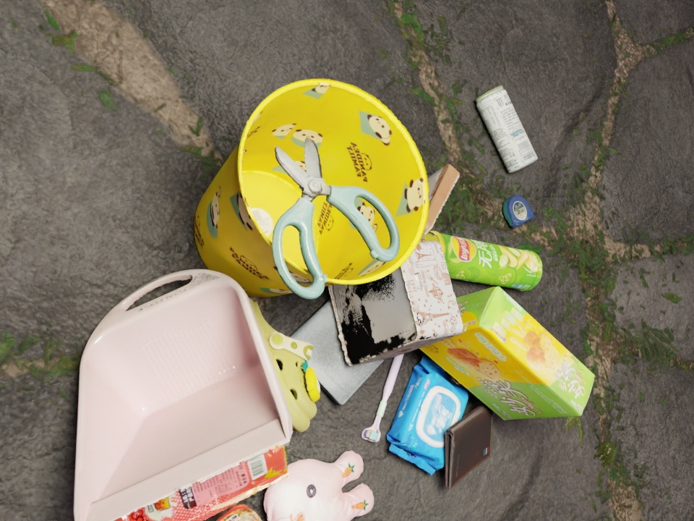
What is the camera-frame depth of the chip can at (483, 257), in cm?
108.3
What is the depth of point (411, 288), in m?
0.847
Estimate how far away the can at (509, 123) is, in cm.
118.0
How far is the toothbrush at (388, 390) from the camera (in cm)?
98.2
